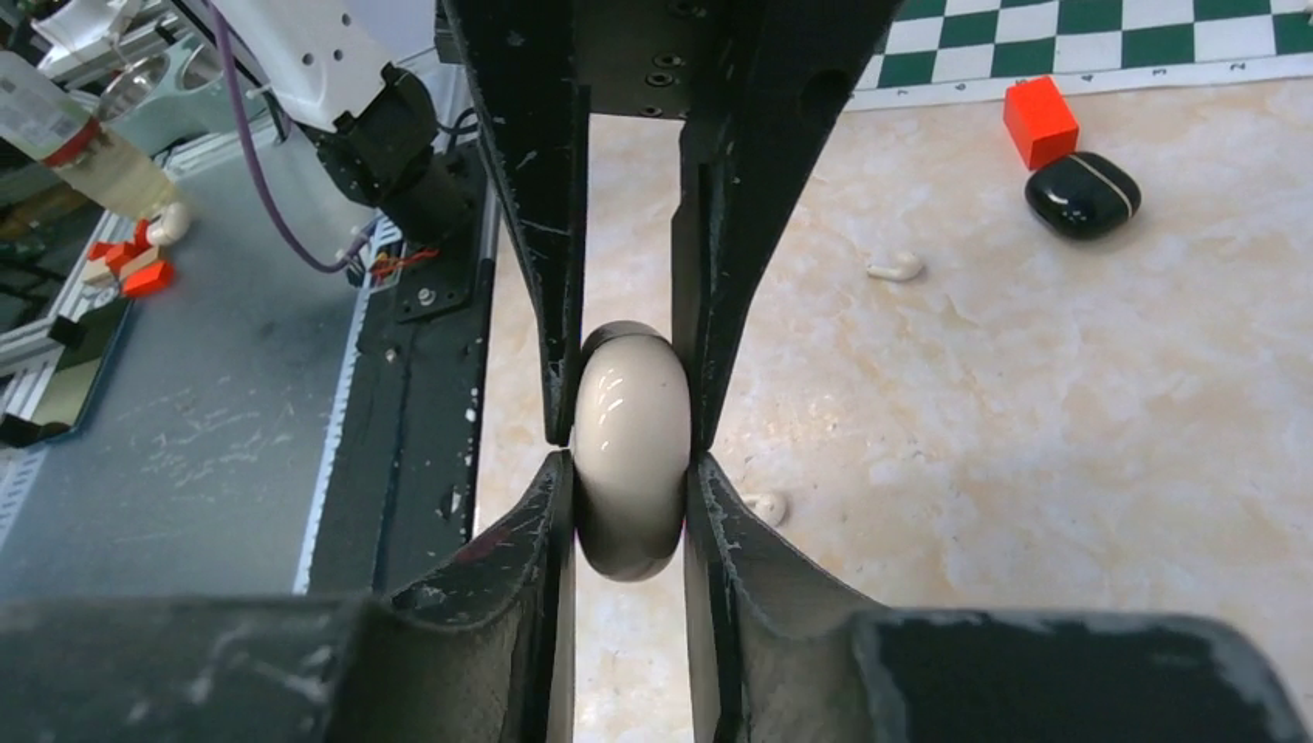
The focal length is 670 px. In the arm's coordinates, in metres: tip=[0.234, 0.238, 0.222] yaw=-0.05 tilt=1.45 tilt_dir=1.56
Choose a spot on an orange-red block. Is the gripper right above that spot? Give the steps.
Orange-red block: at (1036, 115)
Where the gripper would land: (639, 468)
Offset right in the picture: about 0.182 m
Offset up in the picture: about 0.277 m
Picture right, in the arm's axes = (cos(yaw), sin(yaw)) = (cos(-0.05), sin(-0.05)) = (0.999, -0.050)
Picture up, in the arm's axes = (-sin(yaw), cos(yaw)) = (0.050, 0.999)
Move = offset right * picture right + offset up * picture up = 0.182 * (0.999, -0.050) + 0.277 * (0.050, 0.999) = (0.196, 0.268) m
Target = tip + move = (0.234, 0.238) + (0.196, 0.268) = (0.430, 0.506) m
Distance to move = sqrt(0.196^2 + 0.268^2) = 0.332 m
Lined up (within 0.02 m)? 0.332 >= 0.02, so no
